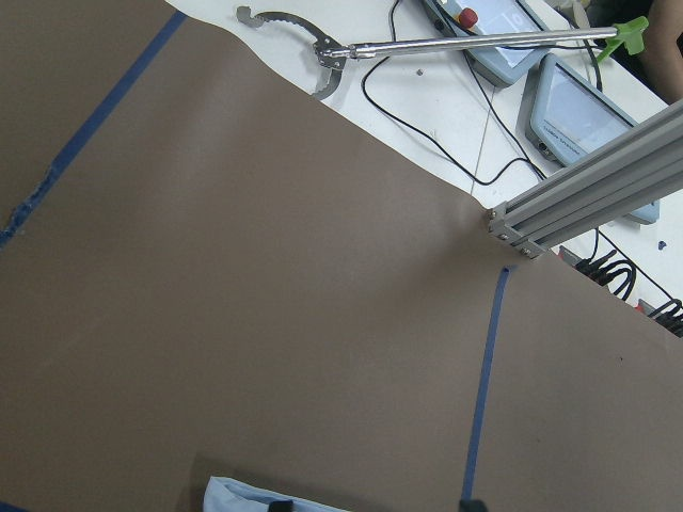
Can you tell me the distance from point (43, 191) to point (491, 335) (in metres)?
0.401

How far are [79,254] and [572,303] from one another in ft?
1.632

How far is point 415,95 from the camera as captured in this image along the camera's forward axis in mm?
723

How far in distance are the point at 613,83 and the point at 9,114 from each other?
41.75 inches

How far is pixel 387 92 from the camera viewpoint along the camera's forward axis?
698mm

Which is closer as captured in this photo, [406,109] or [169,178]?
[169,178]

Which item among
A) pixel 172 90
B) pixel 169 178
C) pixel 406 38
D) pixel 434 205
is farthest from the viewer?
pixel 406 38

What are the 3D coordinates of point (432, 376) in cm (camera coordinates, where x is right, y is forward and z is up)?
(8.0, 44.0, -10.4)

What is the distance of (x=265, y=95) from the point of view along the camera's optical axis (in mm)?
460

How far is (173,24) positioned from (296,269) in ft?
0.808

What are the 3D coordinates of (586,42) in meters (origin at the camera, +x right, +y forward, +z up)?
(0.485, 0.981, 0.430)

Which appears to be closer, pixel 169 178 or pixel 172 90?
pixel 169 178

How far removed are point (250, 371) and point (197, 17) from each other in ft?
1.436

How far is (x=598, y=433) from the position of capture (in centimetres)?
51.0

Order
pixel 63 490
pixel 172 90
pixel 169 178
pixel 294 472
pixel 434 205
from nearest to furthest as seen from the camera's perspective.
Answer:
1. pixel 63 490
2. pixel 294 472
3. pixel 169 178
4. pixel 172 90
5. pixel 434 205

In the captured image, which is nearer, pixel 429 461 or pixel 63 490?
pixel 63 490

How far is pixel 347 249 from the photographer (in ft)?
1.459

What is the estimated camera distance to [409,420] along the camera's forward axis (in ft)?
1.354

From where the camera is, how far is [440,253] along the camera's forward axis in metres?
0.495

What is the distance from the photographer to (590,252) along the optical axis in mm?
770

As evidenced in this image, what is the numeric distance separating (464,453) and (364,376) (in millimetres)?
114

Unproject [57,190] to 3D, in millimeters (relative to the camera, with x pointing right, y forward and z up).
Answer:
(-199, 346, 48)

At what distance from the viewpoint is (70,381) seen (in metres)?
0.311
